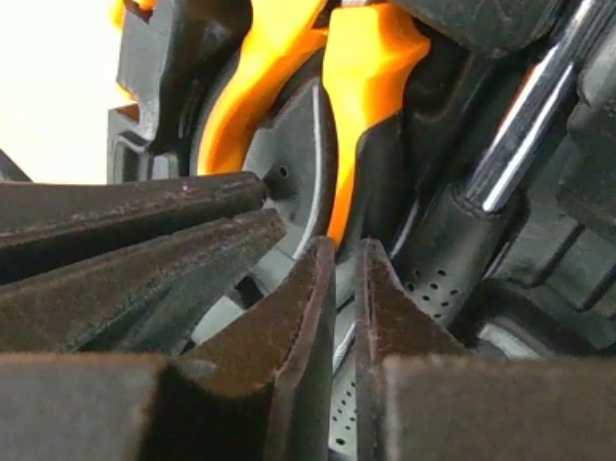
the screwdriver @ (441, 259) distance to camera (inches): 5.2
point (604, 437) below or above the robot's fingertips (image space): below
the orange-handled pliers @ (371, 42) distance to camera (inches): 4.6
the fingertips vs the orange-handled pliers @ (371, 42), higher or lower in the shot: lower
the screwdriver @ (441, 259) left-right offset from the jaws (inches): right 0.8
